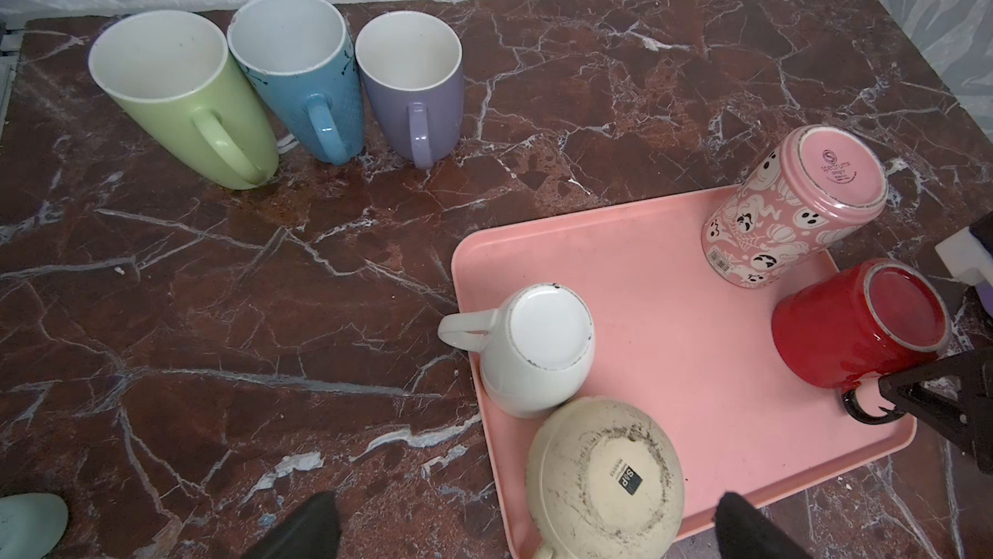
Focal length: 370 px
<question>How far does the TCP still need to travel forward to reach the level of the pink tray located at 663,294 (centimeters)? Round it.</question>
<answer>The pink tray located at 663,294: 26 centimeters.</answer>
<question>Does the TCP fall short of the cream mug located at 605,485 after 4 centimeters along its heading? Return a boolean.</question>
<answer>True</answer>
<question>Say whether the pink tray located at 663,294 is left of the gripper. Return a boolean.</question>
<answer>False</answer>
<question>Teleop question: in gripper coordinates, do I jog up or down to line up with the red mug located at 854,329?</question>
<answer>In the tool frame, the vertical direction toward the red mug located at 854,329 is down.</answer>
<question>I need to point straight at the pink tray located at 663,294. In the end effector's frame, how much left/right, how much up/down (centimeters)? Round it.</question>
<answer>The in-plane displacement from the gripper axis to the pink tray located at 663,294 amounts to 13 centimeters to the right and 7 centimeters down.</answer>
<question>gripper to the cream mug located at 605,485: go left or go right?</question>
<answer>Right, judging by the image.</answer>
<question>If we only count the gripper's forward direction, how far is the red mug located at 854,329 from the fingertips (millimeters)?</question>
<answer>Roughly 182 millimeters ahead of the tips.</answer>
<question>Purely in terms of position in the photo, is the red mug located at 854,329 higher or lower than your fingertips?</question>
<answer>The red mug located at 854,329 is higher in the photo.</answer>
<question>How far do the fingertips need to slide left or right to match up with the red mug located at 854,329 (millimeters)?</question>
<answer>Should be 246 millimeters to the right.</answer>
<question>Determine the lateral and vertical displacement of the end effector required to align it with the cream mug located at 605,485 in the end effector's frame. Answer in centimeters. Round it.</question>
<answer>It's 4 centimeters to the right and 9 centimeters down in the gripper's frame.</answer>
